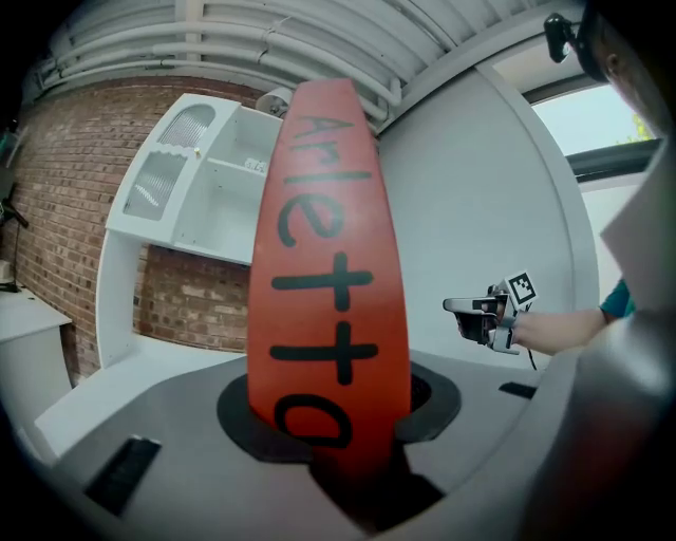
distance from camera to pixel (401, 160)? Give it in inches. Leave out the unit.

39.7

Give the depth of pixel (438, 154) relative to the camera. Give it in inches. Leave out the unit.

29.4

What is the range offset of pixel (482, 256) behind pixel (476, 335)? Give it in inches. Leave out the unit.

10.7

which is deeper pixel (440, 160) or pixel (449, 306)

pixel (440, 160)

Give the depth of pixel (428, 218) relative to the camera. Give it in inches. Leave out the unit.

30.9

What distance is there between pixel (440, 160) and pixel (428, 218)? Give it in inches. Leave out the unit.

15.2

Give me the direct distance from pixel (438, 154) to pixel (401, 160). Give it in inches. Leave out the unit.

12.5

